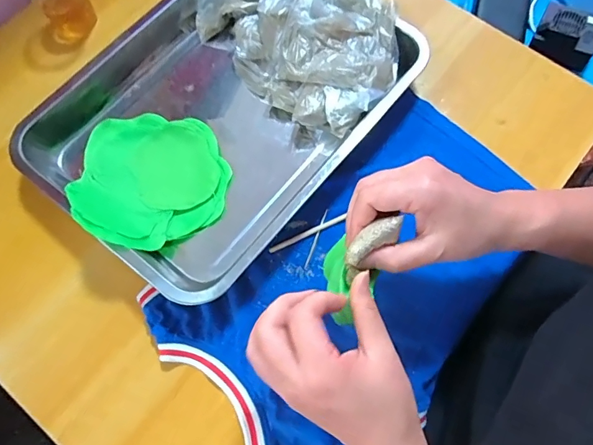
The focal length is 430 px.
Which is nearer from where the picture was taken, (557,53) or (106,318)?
(106,318)

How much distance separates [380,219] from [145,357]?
24.9 centimetres

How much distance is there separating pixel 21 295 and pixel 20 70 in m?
0.282

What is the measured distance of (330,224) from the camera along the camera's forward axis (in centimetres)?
40.8

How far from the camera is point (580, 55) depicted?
57.8 centimetres

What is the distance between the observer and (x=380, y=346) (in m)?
0.265

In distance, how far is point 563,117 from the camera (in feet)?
1.573

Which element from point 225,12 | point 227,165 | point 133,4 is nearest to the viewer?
point 227,165

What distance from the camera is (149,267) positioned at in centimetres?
36.5

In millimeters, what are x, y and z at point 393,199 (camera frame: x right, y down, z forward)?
(64, -15, 281)

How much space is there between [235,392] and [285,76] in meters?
0.307

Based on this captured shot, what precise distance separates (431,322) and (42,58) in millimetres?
529

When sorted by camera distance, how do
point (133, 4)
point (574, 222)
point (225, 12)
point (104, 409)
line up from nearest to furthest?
point (574, 222)
point (104, 409)
point (225, 12)
point (133, 4)

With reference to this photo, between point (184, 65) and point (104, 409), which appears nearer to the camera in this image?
point (104, 409)

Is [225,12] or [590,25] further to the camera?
[590,25]

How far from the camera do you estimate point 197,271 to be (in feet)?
1.292

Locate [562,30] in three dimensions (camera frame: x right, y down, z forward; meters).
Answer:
(0.359, -0.258, 0.570)

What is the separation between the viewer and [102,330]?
1.296ft

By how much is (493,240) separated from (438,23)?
338 mm

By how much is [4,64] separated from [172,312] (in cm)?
39.3

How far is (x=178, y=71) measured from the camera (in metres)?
0.491

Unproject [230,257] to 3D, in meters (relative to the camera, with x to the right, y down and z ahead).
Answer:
(-0.060, 0.033, 0.396)

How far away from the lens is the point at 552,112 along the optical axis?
48.3cm
